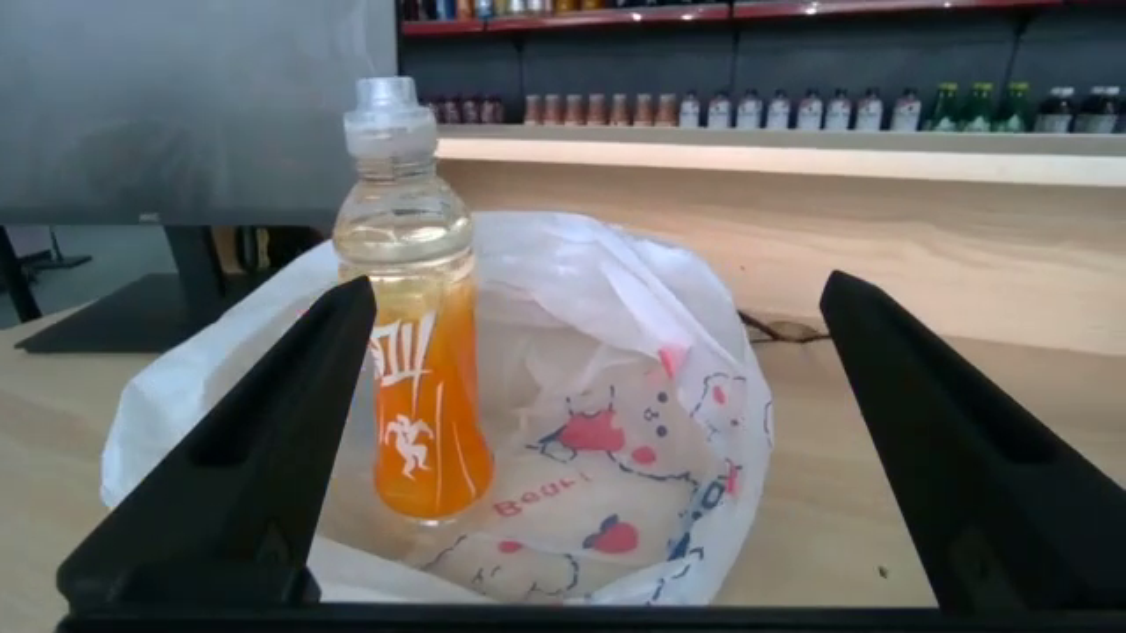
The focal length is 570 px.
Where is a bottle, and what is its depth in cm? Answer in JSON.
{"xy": [405, 225], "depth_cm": 25.4}
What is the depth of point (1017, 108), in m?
1.44
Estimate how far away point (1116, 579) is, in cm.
6.0
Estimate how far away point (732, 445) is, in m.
0.30
